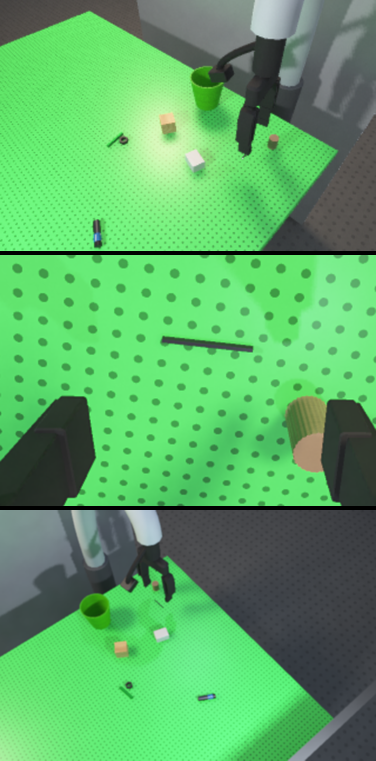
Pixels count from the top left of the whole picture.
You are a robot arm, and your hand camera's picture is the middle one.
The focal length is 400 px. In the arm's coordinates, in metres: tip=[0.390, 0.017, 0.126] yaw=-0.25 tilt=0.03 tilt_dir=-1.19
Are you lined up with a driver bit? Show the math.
Driver bit: pixel (207, 344)
Spot straight below the gripper: (214, 354)
Error right in the picture ≈ -0.003 m
Error up in the picture ≈ 0.007 m
Picture right, in the arm's axes = (cos(yaw), sin(yaw)) = (cos(-0.25), sin(-0.25)) = (0.969, -0.247)
Picture up, in the arm's axes = (-sin(yaw), cos(yaw)) = (0.247, 0.969)
Move = error right × picture right + error up × picture up = -0.003 × (0.969, -0.247) + 0.007 × (0.247, 0.969) = (-0.001, 0.008) m
Goal = tip + move = (0.390, 0.017) + (-0.001, 0.008) = (0.389, 0.025) m
Distance to move = √((-0.001)² + 0.008²) = 0.008 m
Lined up (within 0.02 m)? 0.008 < 0.02, so yes
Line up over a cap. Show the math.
Cap: pixel (307, 431)
Spot straight below the gripper: (214, 354)
Error right in the picture ≈ 0.042 m
Error up in the picture ≈ -0.024 m
Picture right, in the arm's axes = (cos(yaw), sin(yaw)) = (cos(-0.25), sin(-0.25)) = (0.969, -0.247)
Picture up, in the arm's axes = (-sin(yaw), cos(yaw)) = (0.247, 0.969)
Move = error right × picture right + error up × picture up = 0.042 × (0.969, -0.247) + (-0.024) × (0.247, 0.969) = (0.035, -0.034) m
Goal = tip + move = (0.390, 0.017) + (0.035, -0.034) = (0.425, -0.017) m
Distance to move = √(0.035² + (-0.034)²) = 0.049 m
Lined up already (within 0.02 m)? 0.049 ≥ 0.02, so no
